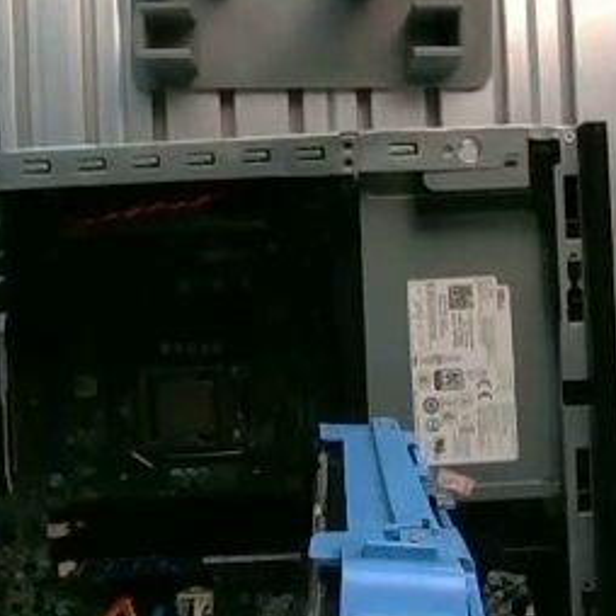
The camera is 0.56 metres above the table.
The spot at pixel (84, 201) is 0.16 metres above the table.
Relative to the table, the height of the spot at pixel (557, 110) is 0.00 metres.
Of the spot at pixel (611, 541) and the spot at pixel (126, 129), the spot at pixel (126, 129) is lower.
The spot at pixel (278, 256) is 0.02 metres above the table.
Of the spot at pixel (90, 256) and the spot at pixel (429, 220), the spot at pixel (429, 220) is higher.
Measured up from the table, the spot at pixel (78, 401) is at 0.02 metres.
